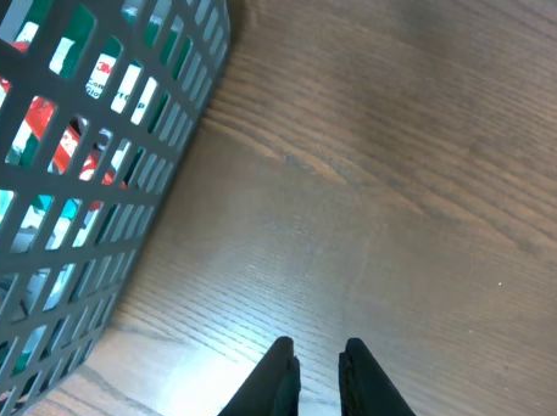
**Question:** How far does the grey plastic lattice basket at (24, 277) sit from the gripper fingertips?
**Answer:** 15.1 cm in a straight line.

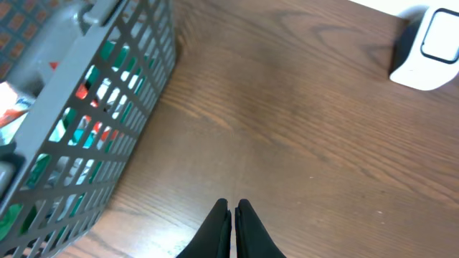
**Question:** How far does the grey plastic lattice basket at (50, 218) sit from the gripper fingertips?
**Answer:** 19.7 cm in a straight line.

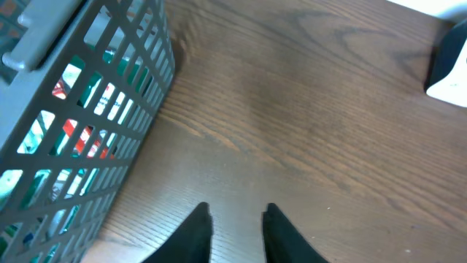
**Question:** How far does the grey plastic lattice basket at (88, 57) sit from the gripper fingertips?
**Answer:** 13.2 cm in a straight line.

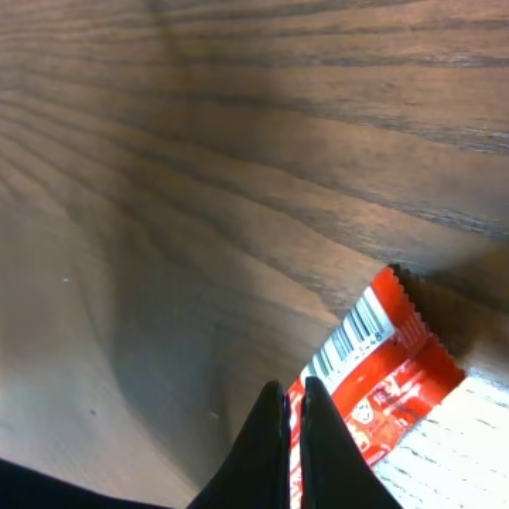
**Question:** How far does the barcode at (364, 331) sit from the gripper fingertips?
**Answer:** 3.2 cm in a straight line.

